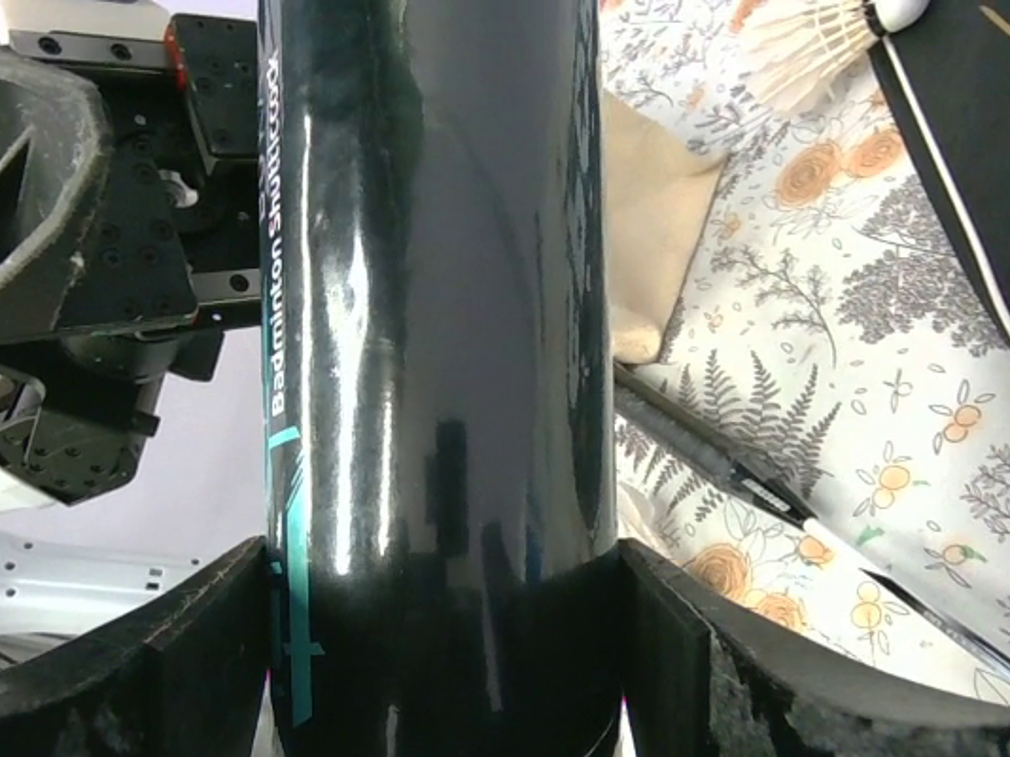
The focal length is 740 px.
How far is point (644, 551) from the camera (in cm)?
13.1
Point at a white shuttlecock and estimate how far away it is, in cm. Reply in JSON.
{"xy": [795, 42], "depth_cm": 39.2}
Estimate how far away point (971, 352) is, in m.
0.31
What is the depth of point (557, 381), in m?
0.12
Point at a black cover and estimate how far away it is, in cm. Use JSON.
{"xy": [963, 74], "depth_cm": 33.9}
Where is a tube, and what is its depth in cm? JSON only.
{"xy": [443, 528], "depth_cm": 10.9}
